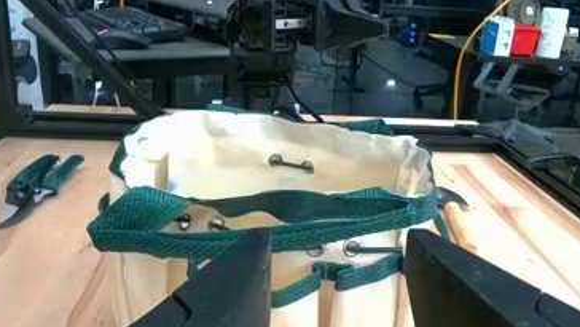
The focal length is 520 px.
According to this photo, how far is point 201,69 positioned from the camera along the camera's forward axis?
1197 mm

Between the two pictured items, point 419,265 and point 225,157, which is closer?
point 419,265

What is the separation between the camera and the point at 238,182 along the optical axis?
367mm

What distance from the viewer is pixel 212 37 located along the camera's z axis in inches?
51.92

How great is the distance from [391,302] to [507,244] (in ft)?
0.93

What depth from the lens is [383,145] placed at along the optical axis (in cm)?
33.7

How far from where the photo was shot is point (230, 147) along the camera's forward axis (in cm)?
36.3

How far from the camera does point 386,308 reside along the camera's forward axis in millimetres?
289

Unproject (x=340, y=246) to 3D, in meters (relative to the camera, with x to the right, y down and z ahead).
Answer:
(0.026, 0.042, 0.265)

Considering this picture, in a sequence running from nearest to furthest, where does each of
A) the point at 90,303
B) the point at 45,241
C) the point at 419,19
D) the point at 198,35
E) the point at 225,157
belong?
the point at 225,157
the point at 90,303
the point at 45,241
the point at 198,35
the point at 419,19

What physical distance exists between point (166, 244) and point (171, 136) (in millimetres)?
123

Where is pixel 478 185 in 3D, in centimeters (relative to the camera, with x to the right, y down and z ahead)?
(24.7, 2.9, 66.9)

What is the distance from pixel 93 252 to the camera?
1.517ft

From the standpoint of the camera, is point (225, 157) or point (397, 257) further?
point (225, 157)

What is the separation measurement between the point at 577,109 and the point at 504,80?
4.898 ft

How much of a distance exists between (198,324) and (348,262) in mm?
210

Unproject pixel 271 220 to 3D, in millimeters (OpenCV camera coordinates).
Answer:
(-9, 29, 265)

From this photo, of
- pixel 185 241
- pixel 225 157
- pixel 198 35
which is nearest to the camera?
pixel 185 241

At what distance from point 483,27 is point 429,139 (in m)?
2.06

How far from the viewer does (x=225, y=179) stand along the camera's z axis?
366 millimetres

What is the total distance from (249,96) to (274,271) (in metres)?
0.50

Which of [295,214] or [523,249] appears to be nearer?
[295,214]

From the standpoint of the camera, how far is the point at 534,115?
14.035 ft
